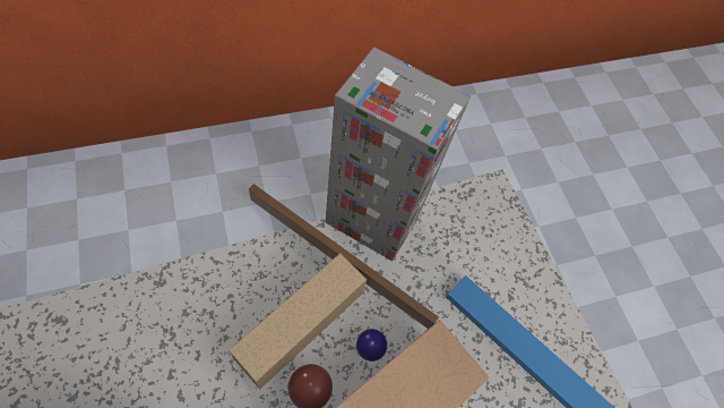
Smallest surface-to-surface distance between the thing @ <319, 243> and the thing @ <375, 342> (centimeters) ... 3.6
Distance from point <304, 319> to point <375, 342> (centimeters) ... 6.9
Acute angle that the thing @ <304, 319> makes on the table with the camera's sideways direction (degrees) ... 45
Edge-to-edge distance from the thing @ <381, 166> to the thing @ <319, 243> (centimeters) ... 2.0
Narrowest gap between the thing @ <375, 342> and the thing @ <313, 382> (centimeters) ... 3.4
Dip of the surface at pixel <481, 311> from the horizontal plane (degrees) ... 0
